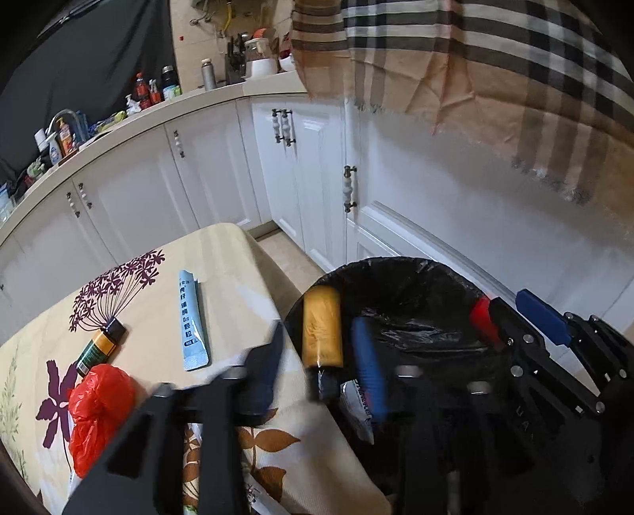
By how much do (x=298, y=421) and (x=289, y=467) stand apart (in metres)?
0.031

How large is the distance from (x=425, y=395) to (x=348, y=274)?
0.843 ft

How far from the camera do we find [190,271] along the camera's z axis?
0.221m

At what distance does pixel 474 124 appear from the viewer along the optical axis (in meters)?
0.196

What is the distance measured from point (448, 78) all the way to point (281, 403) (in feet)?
1.133

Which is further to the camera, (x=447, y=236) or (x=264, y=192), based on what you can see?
(x=264, y=192)

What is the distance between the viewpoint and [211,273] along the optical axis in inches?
8.48

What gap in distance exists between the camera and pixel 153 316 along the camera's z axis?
182 mm

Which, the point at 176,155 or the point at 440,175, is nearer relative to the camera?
the point at 440,175

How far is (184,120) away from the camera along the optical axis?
2.245ft

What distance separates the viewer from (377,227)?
0.537 metres

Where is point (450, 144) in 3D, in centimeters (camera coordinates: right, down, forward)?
(19.2, -18.1, 29.0)

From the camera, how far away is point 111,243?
0.748 meters

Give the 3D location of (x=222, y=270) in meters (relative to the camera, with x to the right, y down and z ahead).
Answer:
(-0.092, 0.005, 0.217)

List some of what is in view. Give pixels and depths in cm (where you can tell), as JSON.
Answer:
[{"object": "black-lined bin", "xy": [400, 273], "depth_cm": 32.7}, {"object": "yellow bottle", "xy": [322, 331]}, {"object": "small green-and-yellow bottle", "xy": [97, 347]}, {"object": "red plastic bag", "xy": [99, 412]}, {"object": "bench", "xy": [238, 254], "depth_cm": 23.1}, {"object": "pale blue sachet", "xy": [190, 321], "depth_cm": 16.5}]

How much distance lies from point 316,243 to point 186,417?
83.3 centimetres

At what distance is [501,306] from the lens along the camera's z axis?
0.401 ft

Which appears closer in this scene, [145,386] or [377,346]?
[377,346]
